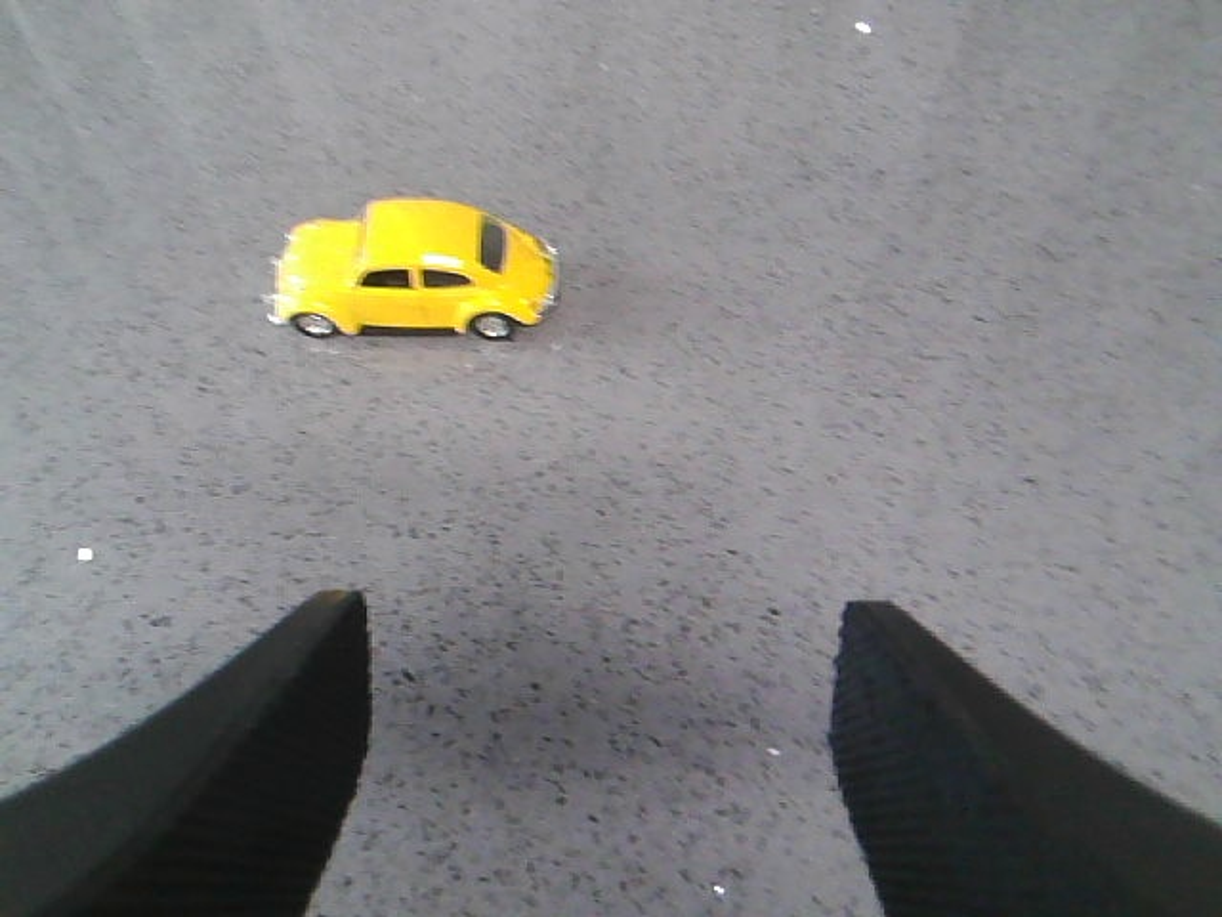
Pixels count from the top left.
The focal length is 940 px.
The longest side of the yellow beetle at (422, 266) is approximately 11 centimetres.
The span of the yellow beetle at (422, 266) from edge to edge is 5 centimetres.
